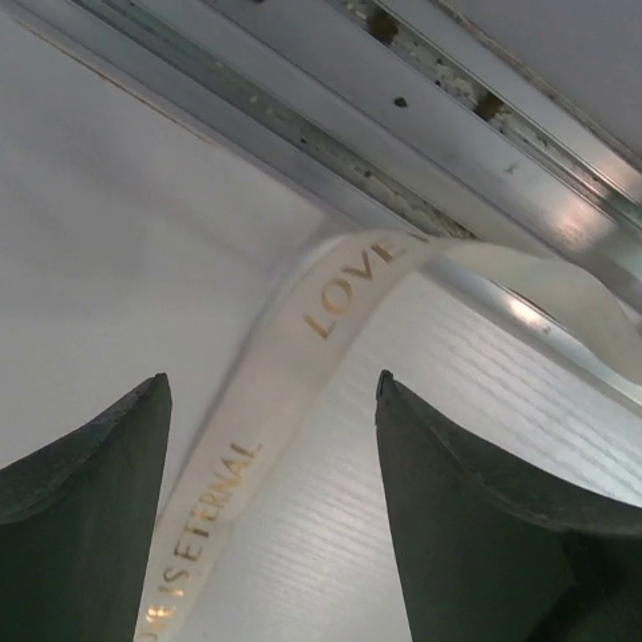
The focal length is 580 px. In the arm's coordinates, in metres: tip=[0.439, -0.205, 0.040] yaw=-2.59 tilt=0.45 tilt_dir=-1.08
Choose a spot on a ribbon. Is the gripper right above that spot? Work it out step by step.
Ribbon: pixel (349, 286)
Where the gripper would land: (268, 325)
Offset right in the picture: about 0.025 m
Offset up in the picture: about 0.014 m
Picture right, in the arm's axes = (cos(yaw), sin(yaw)) = (cos(-2.59), sin(-2.59)) = (-0.852, -0.524)
Picture up, in the arm's axes = (-sin(yaw), cos(yaw)) = (0.524, -0.852)
Move = offset right * picture right + offset up * picture up = 0.025 * (-0.852, -0.524) + 0.014 * (0.524, -0.852) = (-0.014, -0.025) m
Target = tip + move = (0.439, -0.205) + (-0.014, -0.025) = (0.425, -0.230) m
Distance to move = sqrt((-0.014)^2 + (-0.025)^2) = 0.029 m
Lined up (within 0.02 m)? 0.029 >= 0.02, so no
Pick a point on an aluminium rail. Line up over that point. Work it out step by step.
Aluminium rail: pixel (508, 149)
Where the gripper would land: (268, 325)
Offset right in the picture: about 0.069 m
Offset up in the picture: about 0.054 m
Picture right, in the arm's axes = (cos(yaw), sin(yaw)) = (cos(-2.59), sin(-2.59)) = (-0.852, -0.524)
Picture up, in the arm's axes = (-sin(yaw), cos(yaw)) = (0.524, -0.852)
Move = offset right * picture right + offset up * picture up = 0.069 * (-0.852, -0.524) + 0.054 * (0.524, -0.852) = (-0.030, -0.082) m
Target = tip + move = (0.439, -0.205) + (-0.030, -0.082) = (0.409, -0.287) m
Distance to move = sqrt((-0.030)^2 + (-0.082)^2) = 0.087 m
Lined up already (within 0.02 m)? 0.087 >= 0.02, so no
